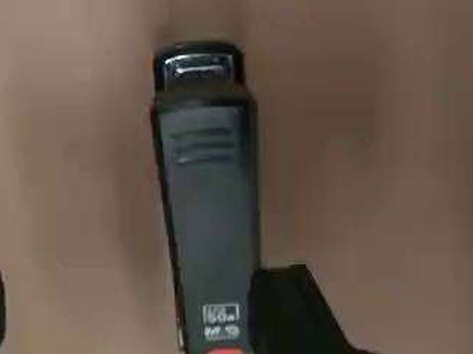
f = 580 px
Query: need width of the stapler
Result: 3.2 centimetres
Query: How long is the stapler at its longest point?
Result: 12.3 centimetres
